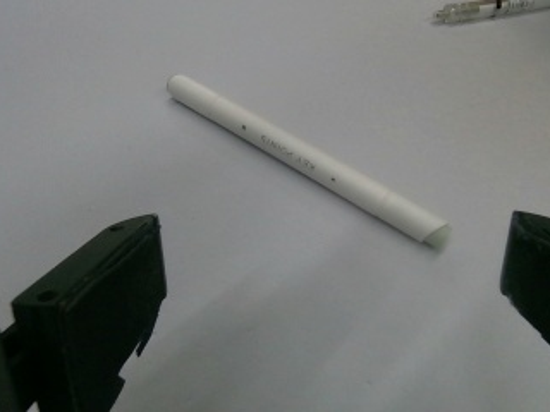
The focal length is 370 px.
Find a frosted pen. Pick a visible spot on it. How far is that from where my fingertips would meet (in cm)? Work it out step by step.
Where the fingertips would meet: pixel (326, 230), depth: about 11.4 cm
Frosted pen: pixel (418, 224), depth: about 14.9 cm
Forward = object depth - fingertip depth = 14.9 - 11.4 = 3.5 cm
Right of the fingertips: about 4.0 cm
Down from the fingertips: about 0.0 cm
Distance = sqrt(forward^2 + right^2 + down^2) = sqrt(3.5^2 + 4.0^2 + 0.0^2) = 5.3 cm
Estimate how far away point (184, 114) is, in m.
0.182
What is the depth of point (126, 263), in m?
0.071
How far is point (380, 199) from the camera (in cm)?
15.2
